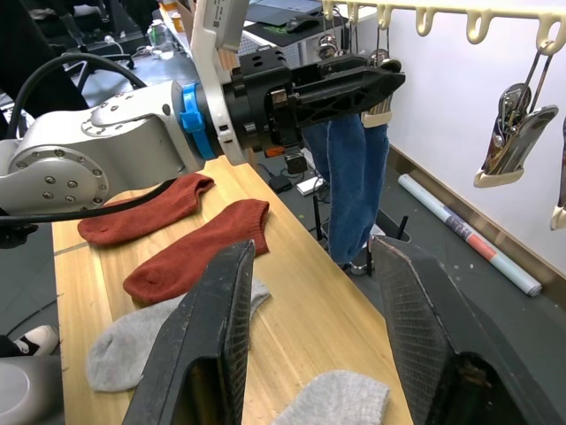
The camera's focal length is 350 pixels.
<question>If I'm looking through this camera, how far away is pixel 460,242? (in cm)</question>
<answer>~112.4 centimeters</answer>
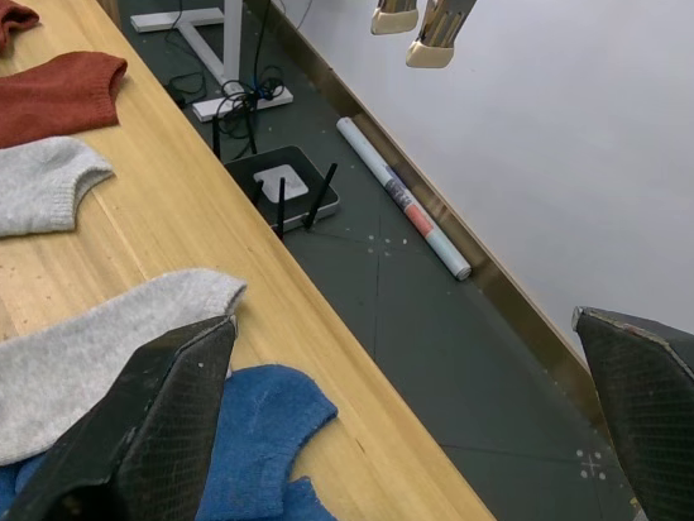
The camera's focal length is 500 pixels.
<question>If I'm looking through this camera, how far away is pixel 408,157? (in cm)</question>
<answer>~132.4 centimeters</answer>
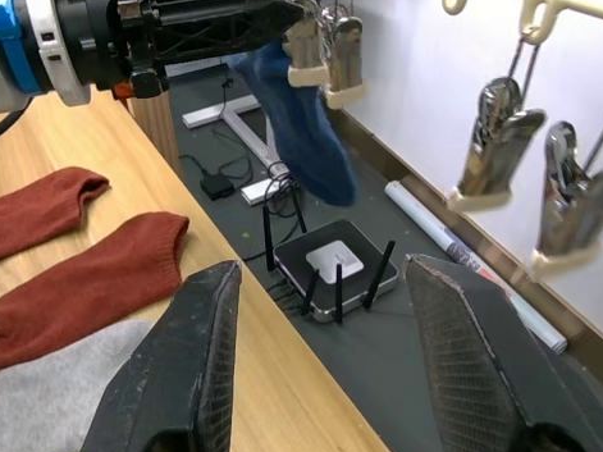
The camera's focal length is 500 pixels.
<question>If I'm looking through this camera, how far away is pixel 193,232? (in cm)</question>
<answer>~44.8 centimeters</answer>
